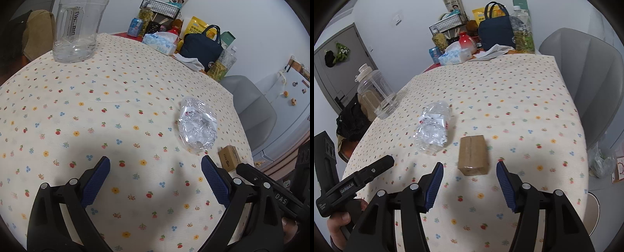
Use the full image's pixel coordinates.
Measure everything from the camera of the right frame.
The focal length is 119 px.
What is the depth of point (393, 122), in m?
0.318
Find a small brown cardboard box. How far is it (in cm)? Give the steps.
Position in the image: (473, 155)
Opposite edges: (472, 135), (473, 175)
Apparent size = sqrt((473 - 472)**2 + (175 - 135)**2) = 40 px
Actual size ~ 5.0 cm
Depth = focal length * actual size / apparent size = 119 * 5.0 / 40 = 14.9 cm
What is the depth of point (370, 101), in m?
0.319
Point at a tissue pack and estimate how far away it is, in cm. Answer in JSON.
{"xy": [455, 55], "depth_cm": 42.9}
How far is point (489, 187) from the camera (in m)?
0.132
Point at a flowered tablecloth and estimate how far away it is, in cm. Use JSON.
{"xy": [517, 97], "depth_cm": 21.8}
